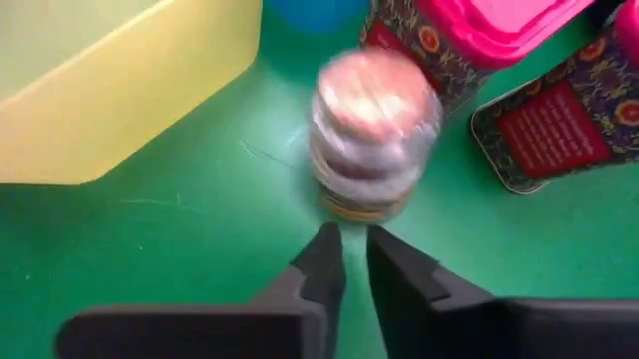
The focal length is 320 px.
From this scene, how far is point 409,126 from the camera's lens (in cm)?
8.3

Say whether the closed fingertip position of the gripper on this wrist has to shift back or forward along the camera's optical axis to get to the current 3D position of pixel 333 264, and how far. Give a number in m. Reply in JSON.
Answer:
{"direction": "back", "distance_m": 0.033}

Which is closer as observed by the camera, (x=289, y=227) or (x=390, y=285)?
(x=390, y=285)

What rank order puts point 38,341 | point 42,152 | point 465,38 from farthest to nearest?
point 38,341
point 42,152
point 465,38

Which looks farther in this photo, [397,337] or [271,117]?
[271,117]

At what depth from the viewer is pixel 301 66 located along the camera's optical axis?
150 millimetres

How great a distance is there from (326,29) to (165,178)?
98mm

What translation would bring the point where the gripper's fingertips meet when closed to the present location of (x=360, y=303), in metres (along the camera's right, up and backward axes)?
(0.005, -0.033, -0.026)

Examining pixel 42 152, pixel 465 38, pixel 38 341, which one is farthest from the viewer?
pixel 38 341

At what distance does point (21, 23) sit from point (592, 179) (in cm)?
27.1

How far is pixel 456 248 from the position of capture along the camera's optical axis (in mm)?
144

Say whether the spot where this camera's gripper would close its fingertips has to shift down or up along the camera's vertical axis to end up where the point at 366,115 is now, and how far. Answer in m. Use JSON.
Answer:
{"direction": "up", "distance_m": 0.035}

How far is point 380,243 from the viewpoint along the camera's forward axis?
88 mm

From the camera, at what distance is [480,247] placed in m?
0.145

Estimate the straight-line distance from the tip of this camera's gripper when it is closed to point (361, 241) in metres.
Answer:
0.031

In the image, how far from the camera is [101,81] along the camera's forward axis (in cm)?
8.8

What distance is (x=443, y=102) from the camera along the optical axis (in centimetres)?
9.8

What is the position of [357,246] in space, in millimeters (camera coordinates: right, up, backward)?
(15, -28, -139)

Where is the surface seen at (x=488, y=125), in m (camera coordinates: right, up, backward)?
(0.072, 0.025, -0.141)

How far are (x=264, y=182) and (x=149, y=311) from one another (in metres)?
0.107

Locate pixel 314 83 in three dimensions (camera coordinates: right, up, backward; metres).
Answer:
(-0.004, 0.045, -0.149)

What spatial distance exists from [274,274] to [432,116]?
8.8cm

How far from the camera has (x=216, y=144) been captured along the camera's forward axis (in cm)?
14.0

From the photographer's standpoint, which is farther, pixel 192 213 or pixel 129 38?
pixel 192 213

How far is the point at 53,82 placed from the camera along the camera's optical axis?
0.254ft

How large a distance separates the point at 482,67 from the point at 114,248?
14.2 cm

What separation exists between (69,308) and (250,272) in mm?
68
